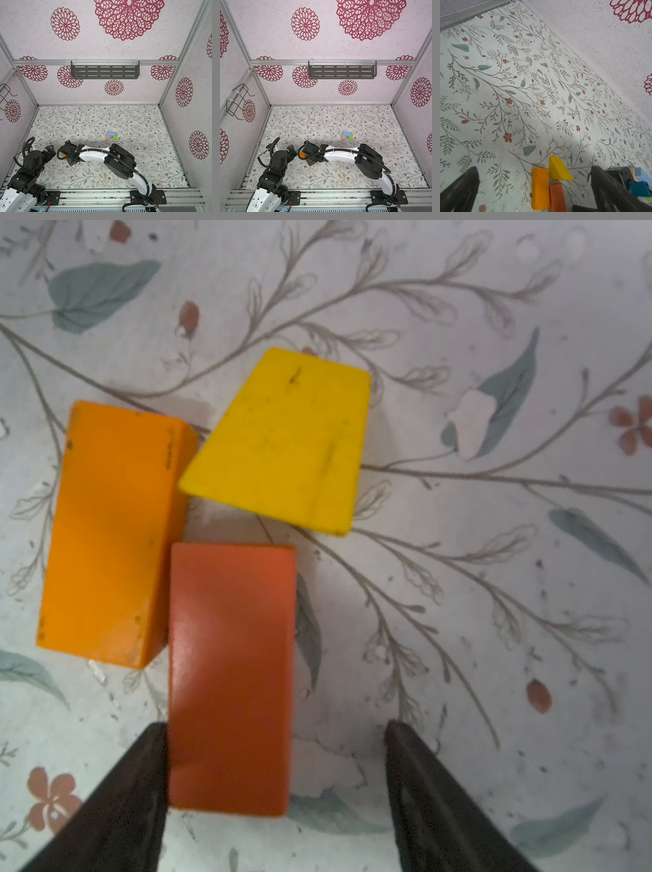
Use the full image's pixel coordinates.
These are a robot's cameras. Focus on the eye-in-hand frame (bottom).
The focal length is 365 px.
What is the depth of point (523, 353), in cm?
9.4
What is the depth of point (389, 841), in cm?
9.9
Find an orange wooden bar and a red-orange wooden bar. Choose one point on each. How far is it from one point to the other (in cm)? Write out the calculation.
Orange wooden bar: at (112, 536), depth ≈ 8.8 cm
Red-orange wooden bar: at (233, 672), depth ≈ 8.5 cm
Gap across the image ≈ 4.2 cm
Depth gap = 8.8 − 8.5 = 0.3 cm
Total distance = √(gap across the image² + depth gap²) = √(4.2² + 0.3²) = 4.2 cm
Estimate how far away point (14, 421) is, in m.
0.10
